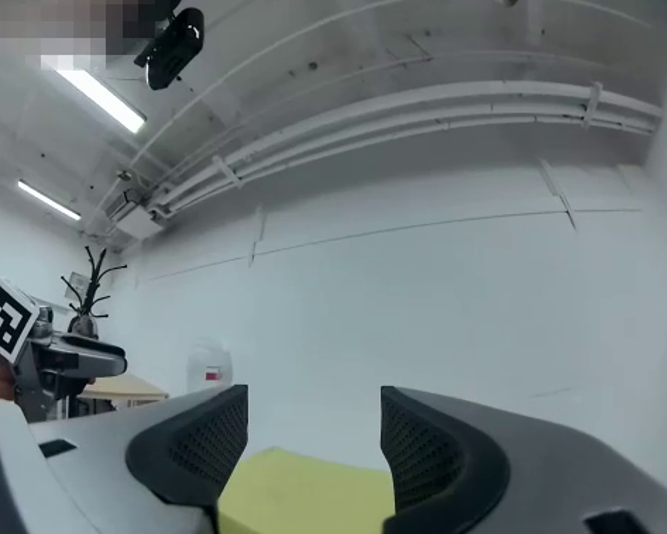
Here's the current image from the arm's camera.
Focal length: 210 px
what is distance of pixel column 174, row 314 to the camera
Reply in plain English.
Estimated at 1.92 m.
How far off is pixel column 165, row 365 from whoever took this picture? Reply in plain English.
Its depth is about 1.68 m.
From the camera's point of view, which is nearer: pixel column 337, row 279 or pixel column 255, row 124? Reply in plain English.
It looks like pixel column 337, row 279 is nearer.
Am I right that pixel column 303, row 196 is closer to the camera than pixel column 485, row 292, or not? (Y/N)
N
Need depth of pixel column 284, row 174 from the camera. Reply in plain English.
I'd estimate 2.16 m.
